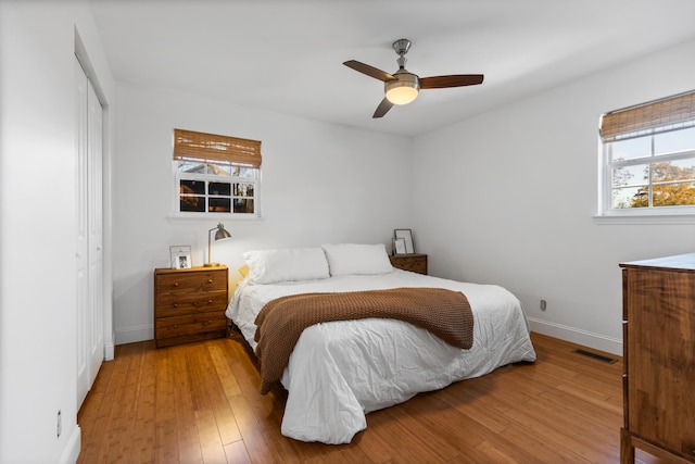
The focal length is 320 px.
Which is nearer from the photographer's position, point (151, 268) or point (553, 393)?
point (553, 393)

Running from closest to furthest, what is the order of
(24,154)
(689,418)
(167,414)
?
1. (24,154)
2. (689,418)
3. (167,414)

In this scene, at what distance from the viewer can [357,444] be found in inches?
65.0

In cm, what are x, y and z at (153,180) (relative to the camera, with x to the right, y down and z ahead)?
(-194, -51, 321)

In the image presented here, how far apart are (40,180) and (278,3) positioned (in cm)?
162

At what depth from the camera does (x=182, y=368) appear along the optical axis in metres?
2.55

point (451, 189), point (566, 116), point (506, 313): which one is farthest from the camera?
point (451, 189)

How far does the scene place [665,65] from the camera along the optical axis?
2.51 m

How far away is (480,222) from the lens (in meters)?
3.92

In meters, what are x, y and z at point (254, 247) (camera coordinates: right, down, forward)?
(-1.07, 0.18, 3.70)

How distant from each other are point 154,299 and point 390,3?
3.01 metres

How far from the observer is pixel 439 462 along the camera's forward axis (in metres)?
1.53

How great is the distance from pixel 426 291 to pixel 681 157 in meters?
2.28

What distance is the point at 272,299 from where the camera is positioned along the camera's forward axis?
2.49 m

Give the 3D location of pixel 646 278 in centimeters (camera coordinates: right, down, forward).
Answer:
(129, 20, 138)

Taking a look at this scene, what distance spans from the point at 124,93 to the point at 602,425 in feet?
14.7

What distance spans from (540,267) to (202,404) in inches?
129

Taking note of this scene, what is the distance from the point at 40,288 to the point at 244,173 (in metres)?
2.75

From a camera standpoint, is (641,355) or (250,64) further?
(250,64)

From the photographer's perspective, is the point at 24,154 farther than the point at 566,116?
No

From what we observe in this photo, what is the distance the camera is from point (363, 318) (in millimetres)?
2010

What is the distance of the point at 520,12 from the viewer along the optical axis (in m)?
2.07

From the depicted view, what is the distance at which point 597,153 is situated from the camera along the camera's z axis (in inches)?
114
